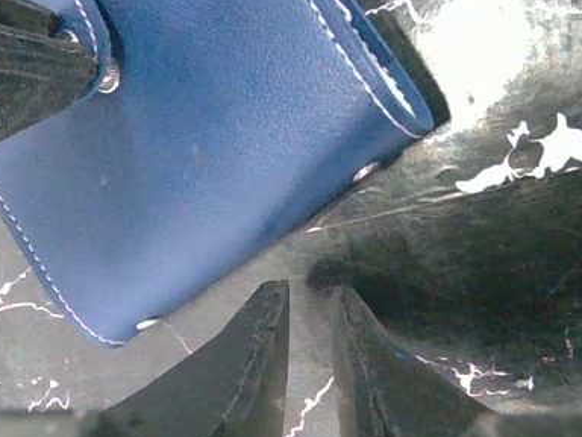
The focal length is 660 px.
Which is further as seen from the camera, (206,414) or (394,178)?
(394,178)

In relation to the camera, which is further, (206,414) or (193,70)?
(193,70)

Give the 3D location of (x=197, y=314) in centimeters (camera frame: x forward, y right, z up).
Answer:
(17.4, -2.4, -2.5)

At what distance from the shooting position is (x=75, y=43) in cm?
13.5

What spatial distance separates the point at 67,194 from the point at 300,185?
6.2 cm

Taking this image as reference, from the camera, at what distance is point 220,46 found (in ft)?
0.429

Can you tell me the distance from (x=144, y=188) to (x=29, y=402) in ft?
0.361

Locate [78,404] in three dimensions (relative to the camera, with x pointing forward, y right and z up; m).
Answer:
(0.206, -0.066, -0.058)

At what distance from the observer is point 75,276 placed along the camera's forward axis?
0.164 m

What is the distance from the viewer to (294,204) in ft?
0.440

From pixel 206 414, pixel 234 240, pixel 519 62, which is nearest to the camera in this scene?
pixel 206 414

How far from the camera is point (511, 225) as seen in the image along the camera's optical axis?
13.0 centimetres

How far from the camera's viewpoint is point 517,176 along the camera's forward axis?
0.127m

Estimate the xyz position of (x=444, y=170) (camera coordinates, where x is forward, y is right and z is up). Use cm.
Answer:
(13.3, 3.2, 1.0)

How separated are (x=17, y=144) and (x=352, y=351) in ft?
0.346

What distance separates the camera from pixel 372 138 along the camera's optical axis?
12.3cm

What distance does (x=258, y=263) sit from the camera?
0.160 meters

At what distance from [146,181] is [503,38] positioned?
0.265ft

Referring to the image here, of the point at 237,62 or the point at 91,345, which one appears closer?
the point at 237,62

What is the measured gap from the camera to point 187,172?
0.465 ft

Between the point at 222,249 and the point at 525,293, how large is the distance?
0.212ft

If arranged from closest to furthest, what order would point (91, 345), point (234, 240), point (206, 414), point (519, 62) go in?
1. point (206, 414)
2. point (519, 62)
3. point (234, 240)
4. point (91, 345)

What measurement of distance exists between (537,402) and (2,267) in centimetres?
15.9
